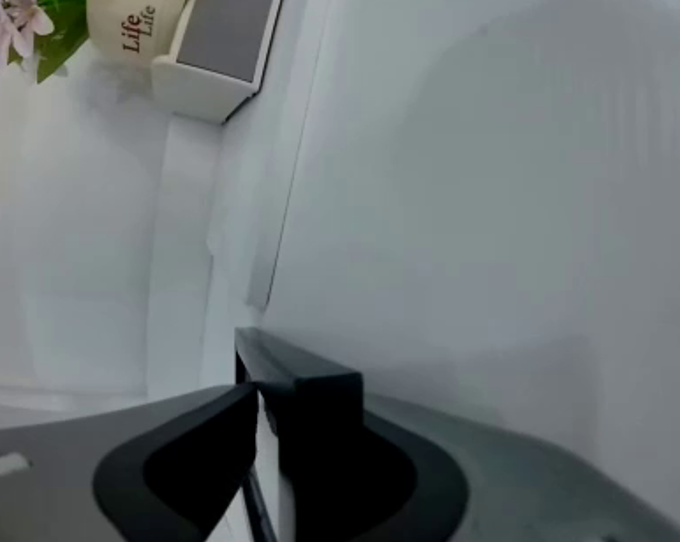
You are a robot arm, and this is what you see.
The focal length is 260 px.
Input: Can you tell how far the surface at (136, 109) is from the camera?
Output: 0.227 metres.
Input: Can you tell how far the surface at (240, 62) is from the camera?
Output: 0.150 metres.
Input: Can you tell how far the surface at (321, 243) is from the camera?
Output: 0.125 metres.
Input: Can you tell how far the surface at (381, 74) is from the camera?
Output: 0.096 metres.
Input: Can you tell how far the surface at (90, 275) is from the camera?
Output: 0.253 metres.
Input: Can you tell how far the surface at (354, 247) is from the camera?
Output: 0.107 metres.
